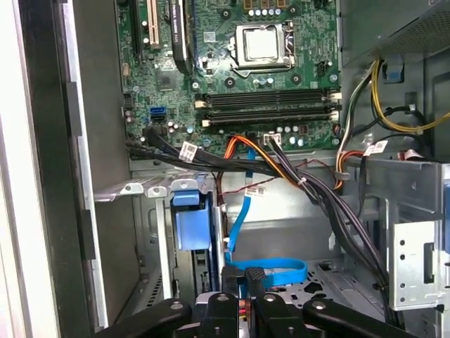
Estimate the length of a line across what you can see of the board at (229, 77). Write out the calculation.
Actual span: about 24.5 cm
Opposite edges: (121, 77), (338, 77)
Apparent span = 338 - 121 = 217 px
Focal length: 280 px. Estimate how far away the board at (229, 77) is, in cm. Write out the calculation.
Distance = focal length * actual span / apparent span = 280 * 24.5 / 217 = 31.6 cm
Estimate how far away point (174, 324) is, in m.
0.10
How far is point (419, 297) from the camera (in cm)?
18.9
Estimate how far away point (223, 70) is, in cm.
31.4
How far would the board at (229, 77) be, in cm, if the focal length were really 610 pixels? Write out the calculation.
Distance = focal length * actual span / apparent span = 610 * 24.5 / 217 = 68.9 cm
